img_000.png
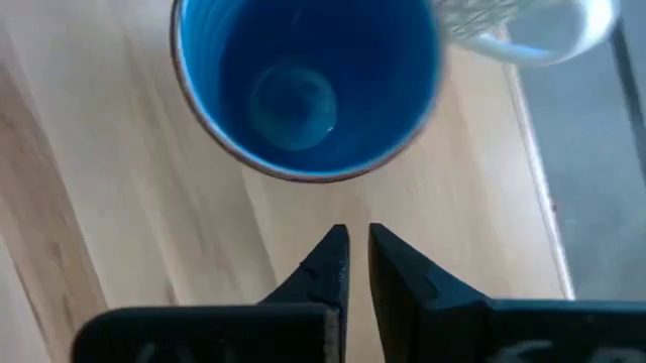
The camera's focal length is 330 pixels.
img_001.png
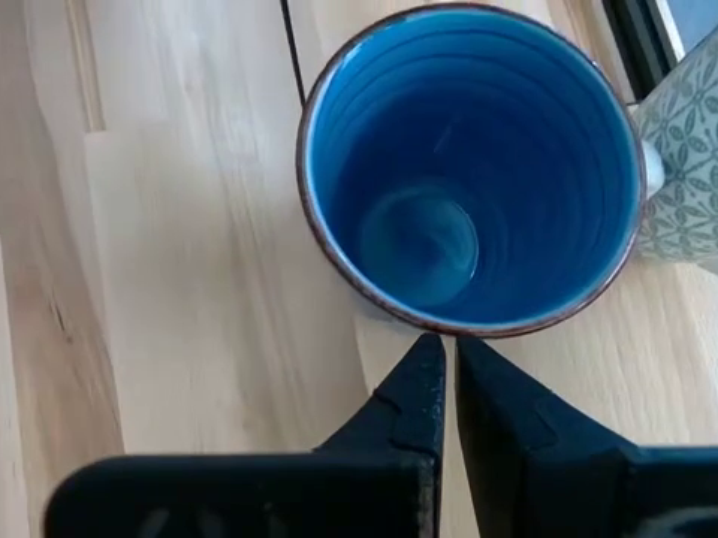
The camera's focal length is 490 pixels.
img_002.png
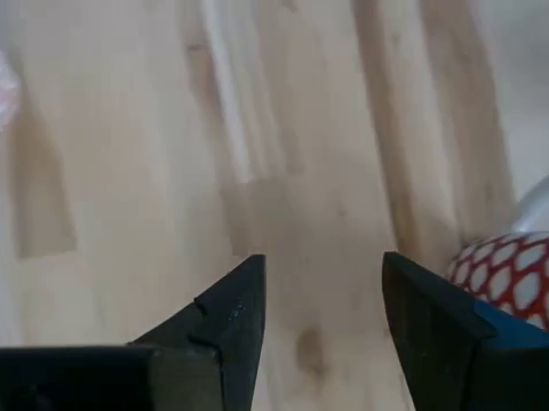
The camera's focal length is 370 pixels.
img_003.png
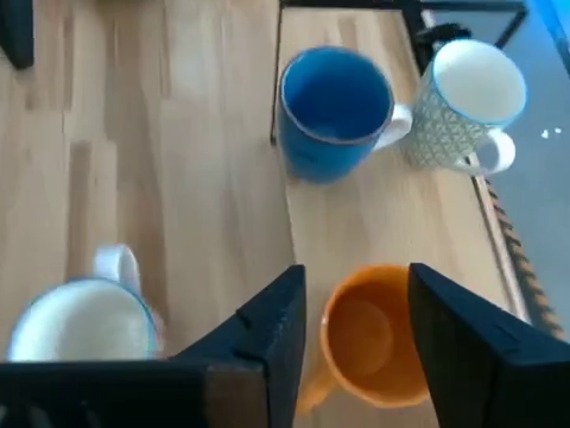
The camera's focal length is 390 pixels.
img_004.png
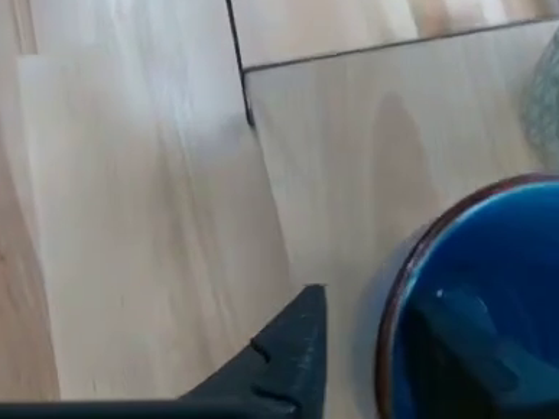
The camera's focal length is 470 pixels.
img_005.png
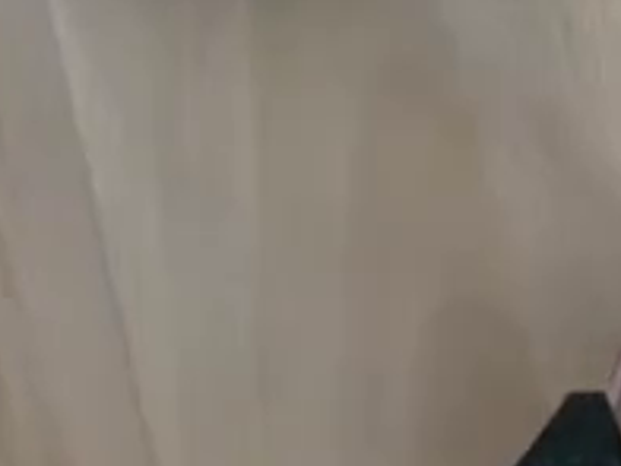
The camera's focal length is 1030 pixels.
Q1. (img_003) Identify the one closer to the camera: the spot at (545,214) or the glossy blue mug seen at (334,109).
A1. glossy blue mug seen at (334,109)

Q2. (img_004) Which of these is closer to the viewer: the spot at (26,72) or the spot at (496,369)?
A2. spot at (496,369)

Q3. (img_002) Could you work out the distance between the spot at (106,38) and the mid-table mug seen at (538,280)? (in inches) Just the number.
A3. 9.7

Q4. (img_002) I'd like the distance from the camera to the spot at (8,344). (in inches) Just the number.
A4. 8.2

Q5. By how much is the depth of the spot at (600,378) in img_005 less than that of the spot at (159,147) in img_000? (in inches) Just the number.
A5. 1.9

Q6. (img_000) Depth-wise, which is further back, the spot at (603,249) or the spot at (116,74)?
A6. spot at (603,249)

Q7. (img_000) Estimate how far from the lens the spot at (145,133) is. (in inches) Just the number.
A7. 9.0

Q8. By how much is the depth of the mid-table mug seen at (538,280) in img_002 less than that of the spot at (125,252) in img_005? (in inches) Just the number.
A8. 1.9

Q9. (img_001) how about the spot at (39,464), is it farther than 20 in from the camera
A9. No.

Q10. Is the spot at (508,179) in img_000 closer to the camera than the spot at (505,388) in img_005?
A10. No.

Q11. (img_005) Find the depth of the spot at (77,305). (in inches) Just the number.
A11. 9.6

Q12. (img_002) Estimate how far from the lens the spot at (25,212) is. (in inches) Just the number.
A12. 8.2

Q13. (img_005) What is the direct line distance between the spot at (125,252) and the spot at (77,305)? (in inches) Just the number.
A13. 2.0

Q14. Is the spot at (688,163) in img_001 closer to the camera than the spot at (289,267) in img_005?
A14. Yes.

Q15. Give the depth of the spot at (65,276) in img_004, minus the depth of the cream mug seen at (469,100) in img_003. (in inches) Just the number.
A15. -2.1

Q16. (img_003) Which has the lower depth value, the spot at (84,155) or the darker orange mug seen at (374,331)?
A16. darker orange mug seen at (374,331)

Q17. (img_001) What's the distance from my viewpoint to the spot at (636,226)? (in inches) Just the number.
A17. 4.4

